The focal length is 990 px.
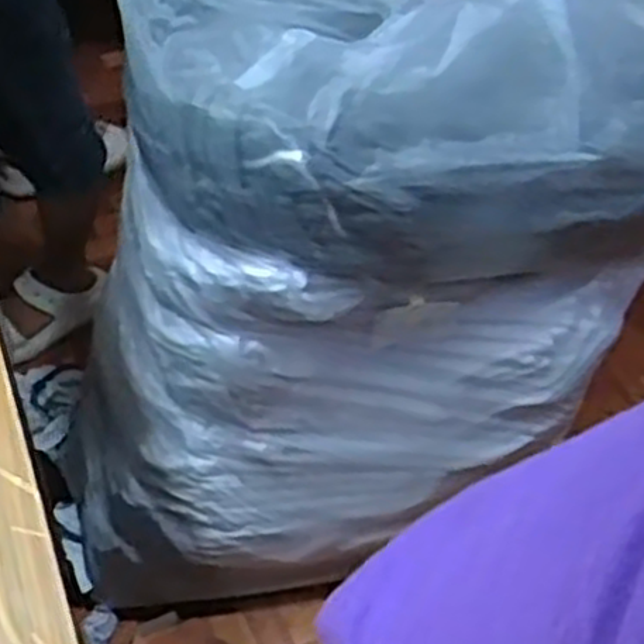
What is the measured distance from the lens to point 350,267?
825mm

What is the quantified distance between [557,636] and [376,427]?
30.74 inches

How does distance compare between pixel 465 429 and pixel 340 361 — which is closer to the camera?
pixel 340 361

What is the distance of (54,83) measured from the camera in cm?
117.8

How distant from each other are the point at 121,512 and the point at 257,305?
457 mm

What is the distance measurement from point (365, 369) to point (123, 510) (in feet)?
1.326

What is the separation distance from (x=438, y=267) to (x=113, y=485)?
1.846 ft

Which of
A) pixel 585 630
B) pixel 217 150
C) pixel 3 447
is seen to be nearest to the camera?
pixel 585 630

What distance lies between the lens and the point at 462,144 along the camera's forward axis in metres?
0.750

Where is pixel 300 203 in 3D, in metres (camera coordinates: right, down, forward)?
(-0.017, -0.091, 0.763)

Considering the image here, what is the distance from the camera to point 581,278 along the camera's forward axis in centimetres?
95.1

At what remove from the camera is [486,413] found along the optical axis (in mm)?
1044

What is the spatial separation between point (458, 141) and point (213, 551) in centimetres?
62.2

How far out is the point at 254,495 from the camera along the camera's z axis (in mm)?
1102

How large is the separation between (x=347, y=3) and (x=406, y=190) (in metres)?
0.183

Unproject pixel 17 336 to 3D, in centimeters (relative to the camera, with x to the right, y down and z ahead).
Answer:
(-47.7, 2.2, 150.4)

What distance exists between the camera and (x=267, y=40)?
816 mm

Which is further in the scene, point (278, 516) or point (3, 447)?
point (278, 516)

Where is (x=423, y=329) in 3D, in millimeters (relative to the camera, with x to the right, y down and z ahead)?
(93, 7, 939)

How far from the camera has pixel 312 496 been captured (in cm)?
111.8

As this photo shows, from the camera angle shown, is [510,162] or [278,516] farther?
[278,516]

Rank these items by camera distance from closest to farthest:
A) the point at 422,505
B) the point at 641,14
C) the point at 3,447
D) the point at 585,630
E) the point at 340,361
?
1. the point at 585,630
2. the point at 3,447
3. the point at 641,14
4. the point at 340,361
5. the point at 422,505

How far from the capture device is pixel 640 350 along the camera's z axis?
168.1 cm
